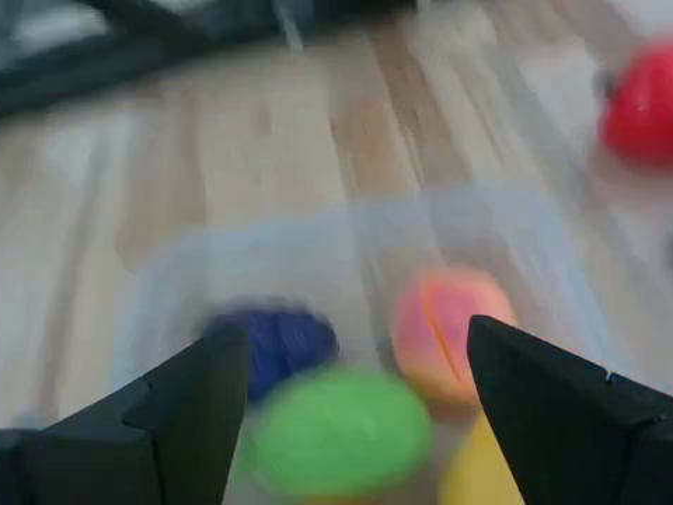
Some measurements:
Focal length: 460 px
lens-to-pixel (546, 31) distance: 32 cm
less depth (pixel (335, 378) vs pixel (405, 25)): pixel (335, 378)
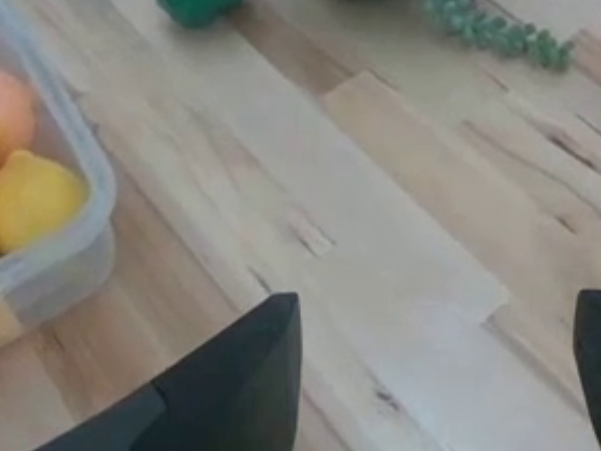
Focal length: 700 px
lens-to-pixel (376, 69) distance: 38 cm
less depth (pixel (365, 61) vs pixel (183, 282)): pixel (183, 282)
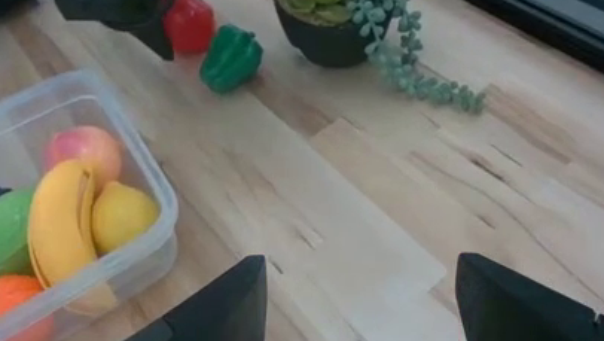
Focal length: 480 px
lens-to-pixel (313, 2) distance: 37 cm
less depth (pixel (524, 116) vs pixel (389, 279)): pixel (389, 279)
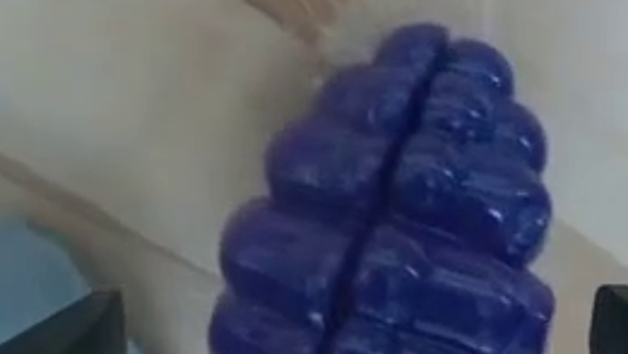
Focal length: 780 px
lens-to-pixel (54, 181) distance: 13 cm
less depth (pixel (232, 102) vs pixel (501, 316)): pixel (501, 316)
